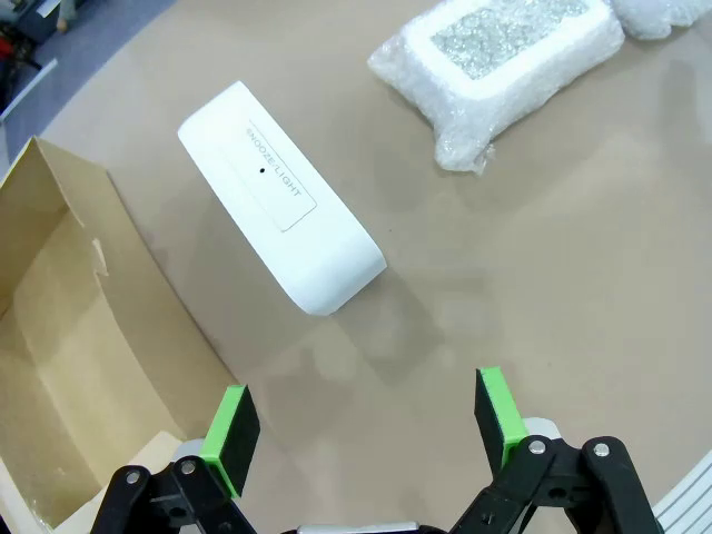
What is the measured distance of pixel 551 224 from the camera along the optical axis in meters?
0.236

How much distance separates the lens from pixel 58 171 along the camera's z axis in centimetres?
21.5

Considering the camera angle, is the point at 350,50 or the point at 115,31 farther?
the point at 115,31

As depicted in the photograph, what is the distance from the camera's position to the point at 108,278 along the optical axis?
0.659 feet

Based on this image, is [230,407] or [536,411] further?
[536,411]

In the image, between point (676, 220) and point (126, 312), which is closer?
point (126, 312)

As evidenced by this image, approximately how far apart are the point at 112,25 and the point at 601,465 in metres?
2.416

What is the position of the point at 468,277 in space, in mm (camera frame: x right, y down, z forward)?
(67, 3, 241)

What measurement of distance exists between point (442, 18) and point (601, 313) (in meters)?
0.207

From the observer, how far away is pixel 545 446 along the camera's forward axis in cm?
9.1

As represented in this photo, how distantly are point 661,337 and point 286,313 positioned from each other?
25.4 cm

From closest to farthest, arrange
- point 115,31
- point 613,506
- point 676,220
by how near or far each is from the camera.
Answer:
point 613,506 → point 676,220 → point 115,31

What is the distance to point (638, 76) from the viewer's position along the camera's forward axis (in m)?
0.233

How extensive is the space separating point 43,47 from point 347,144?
2.783 m

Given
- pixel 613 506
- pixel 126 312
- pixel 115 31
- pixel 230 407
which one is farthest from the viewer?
pixel 115 31

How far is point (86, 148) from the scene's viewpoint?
305 millimetres

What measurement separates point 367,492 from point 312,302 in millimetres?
141

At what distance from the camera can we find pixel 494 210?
242 millimetres

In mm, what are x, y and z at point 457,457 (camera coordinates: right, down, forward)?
(62, 116, 231)

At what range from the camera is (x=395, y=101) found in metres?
0.260

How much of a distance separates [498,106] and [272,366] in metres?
0.210

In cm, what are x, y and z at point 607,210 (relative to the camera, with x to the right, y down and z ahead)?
(16.4, -4.1, 23.0)

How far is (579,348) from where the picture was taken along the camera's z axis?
226 millimetres
